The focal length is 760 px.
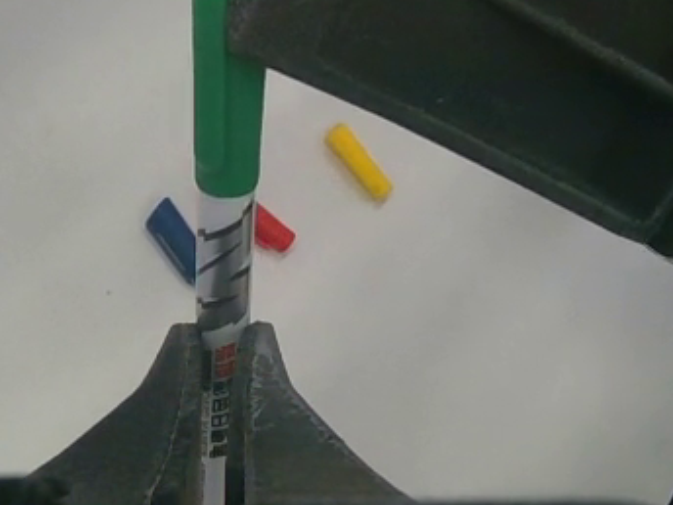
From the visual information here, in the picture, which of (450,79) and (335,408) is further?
(335,408)

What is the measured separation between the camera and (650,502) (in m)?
0.412

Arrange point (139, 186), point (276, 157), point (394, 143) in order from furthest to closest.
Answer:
point (394, 143) > point (276, 157) > point (139, 186)

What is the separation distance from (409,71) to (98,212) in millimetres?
216

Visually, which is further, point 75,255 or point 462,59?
point 75,255

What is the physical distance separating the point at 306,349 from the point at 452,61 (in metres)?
0.231

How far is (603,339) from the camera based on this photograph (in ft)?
1.409

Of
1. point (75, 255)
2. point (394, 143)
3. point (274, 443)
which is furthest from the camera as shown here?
point (394, 143)

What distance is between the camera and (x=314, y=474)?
0.263 ft

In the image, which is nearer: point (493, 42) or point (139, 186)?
point (493, 42)

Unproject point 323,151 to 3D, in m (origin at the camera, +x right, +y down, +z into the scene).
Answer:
(-0.007, -0.049, 0.370)

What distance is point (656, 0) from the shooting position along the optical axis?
120mm

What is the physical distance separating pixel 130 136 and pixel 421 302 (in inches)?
6.22

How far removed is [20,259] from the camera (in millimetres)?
281

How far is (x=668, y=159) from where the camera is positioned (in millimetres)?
130

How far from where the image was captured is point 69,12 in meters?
0.320

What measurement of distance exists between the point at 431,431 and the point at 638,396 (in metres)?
0.142

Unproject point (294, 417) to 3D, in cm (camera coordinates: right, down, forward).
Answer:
(-0.6, 2.1, 9.8)

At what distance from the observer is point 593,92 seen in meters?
0.125

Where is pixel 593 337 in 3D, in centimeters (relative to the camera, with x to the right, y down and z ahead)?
(13.8, 4.5, 42.6)

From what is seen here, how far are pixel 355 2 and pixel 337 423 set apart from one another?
24.8 cm

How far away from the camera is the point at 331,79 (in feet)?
0.366

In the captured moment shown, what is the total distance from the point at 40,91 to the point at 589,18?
0.248 m
